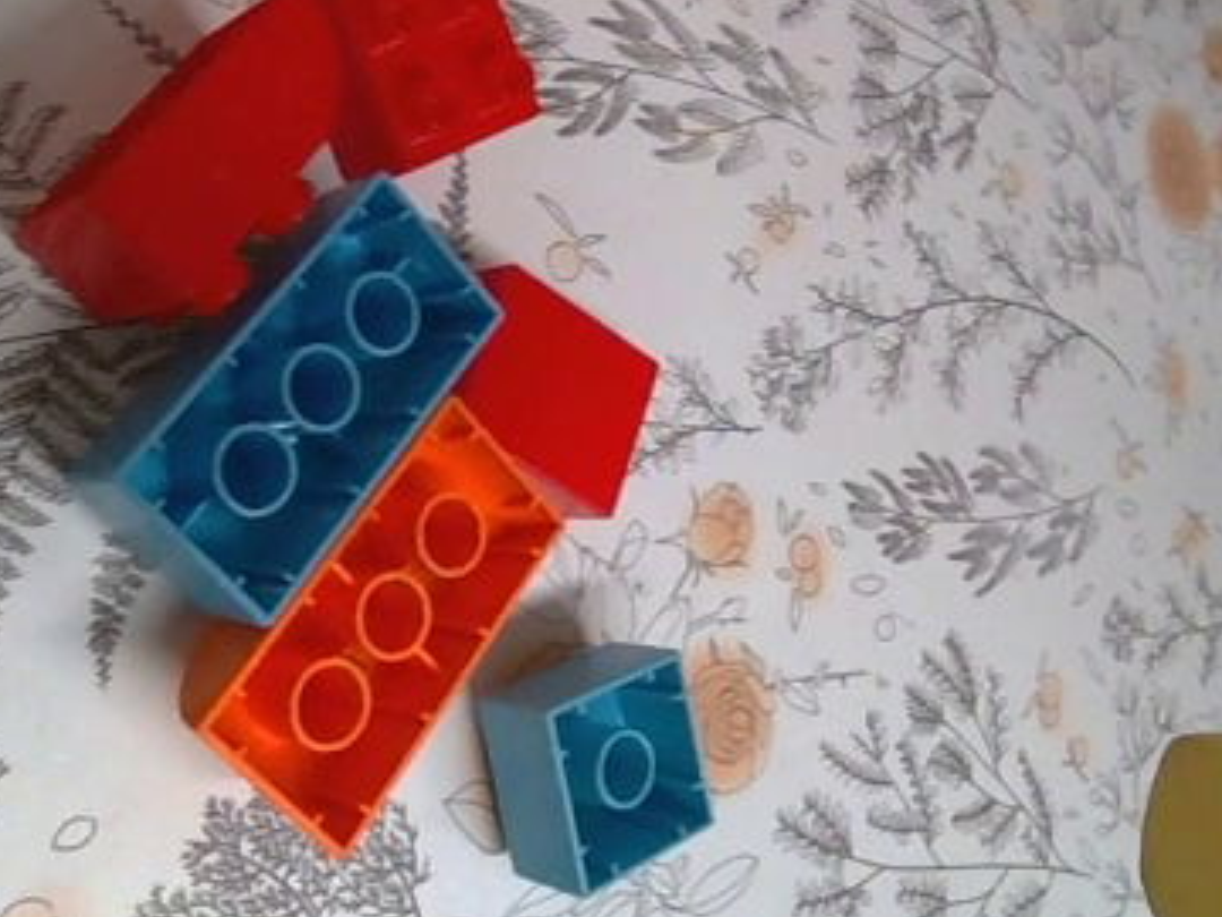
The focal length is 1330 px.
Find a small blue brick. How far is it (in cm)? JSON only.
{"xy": [595, 762], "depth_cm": 21.9}
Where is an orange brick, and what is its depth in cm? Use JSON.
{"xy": [381, 623], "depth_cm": 20.3}
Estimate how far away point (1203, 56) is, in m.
0.429
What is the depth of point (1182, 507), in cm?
38.7
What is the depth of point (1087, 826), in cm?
33.8
